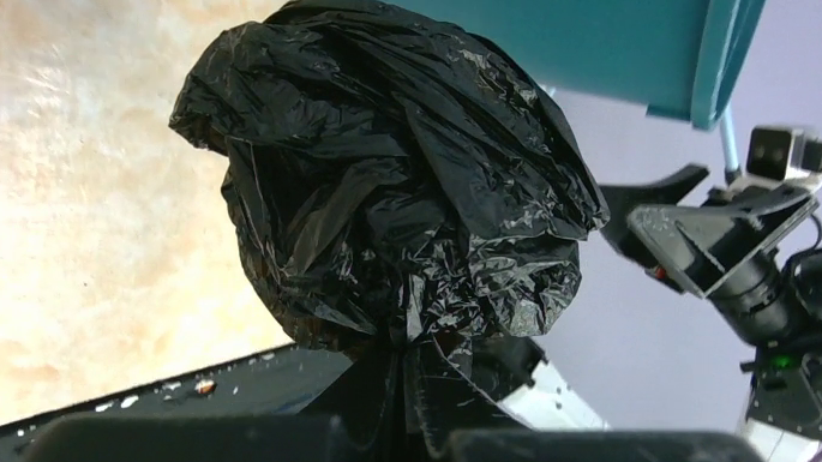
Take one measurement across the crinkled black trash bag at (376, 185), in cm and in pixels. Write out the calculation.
Physical span: about 9.0 cm
Edge pixels: (240, 255), (549, 98)
Span in pixels = sqrt((549 - 240)^2 + (255 - 98)^2) = 347 px
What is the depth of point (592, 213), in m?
0.134
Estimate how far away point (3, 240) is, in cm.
25.8
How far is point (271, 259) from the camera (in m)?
0.125
